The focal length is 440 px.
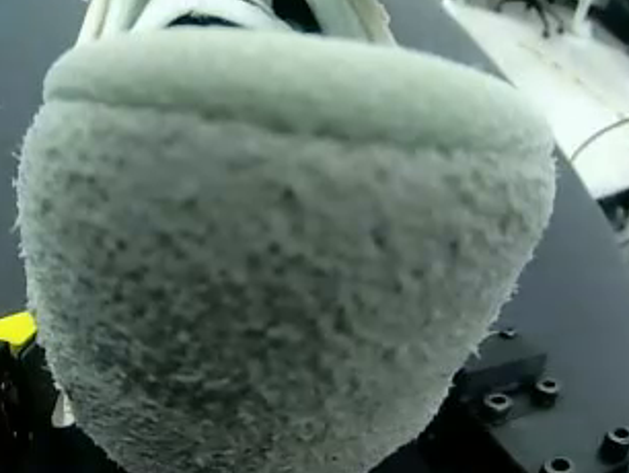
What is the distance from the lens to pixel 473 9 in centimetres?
253.2

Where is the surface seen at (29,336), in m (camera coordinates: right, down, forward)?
(-0.061, 0.026, 0.081)

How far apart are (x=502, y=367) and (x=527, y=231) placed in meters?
0.04

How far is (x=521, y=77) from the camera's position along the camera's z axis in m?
2.03

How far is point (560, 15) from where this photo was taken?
2860mm

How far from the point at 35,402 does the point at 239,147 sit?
8.2 centimetres

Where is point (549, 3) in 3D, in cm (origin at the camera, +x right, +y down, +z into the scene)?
(197.4, -167.1, 271.9)

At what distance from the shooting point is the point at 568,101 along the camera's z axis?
201.6cm

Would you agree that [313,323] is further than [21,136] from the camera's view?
No

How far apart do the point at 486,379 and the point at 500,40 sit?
2.76 m

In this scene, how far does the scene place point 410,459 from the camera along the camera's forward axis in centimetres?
12.3

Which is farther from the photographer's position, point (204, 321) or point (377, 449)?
point (377, 449)

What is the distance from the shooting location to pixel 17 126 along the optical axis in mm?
162

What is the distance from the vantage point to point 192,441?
67 millimetres

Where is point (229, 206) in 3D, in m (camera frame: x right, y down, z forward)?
(-0.009, -0.003, 0.044)

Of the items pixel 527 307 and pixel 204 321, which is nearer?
pixel 204 321

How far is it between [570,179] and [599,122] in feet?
7.68

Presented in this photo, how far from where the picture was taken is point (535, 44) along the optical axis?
2423mm

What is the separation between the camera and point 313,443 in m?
0.07

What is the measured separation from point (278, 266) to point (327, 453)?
45mm

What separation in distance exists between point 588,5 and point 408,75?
4.23m

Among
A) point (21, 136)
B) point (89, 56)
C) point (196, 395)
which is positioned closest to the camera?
point (89, 56)

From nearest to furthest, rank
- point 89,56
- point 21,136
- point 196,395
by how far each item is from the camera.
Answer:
point 89,56, point 196,395, point 21,136
